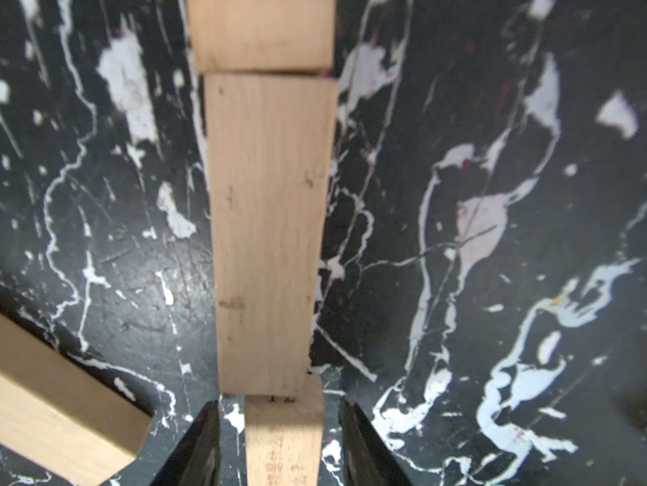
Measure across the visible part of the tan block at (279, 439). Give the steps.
Real span: about 2.2 cm
Edges: (245, 439), (321, 439)
Span in the image = 321 - 245 = 76 px
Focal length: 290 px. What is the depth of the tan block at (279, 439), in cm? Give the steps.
Depth = focal length * real span / span in the image = 290 * 2.2 / 76 = 8.4 cm
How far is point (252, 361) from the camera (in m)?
0.075
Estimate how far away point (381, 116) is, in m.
0.066
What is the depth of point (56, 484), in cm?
12.7
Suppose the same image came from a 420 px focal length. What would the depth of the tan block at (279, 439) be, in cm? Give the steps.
Depth = focal length * real span / span in the image = 420 * 2.2 / 76 = 12.2 cm
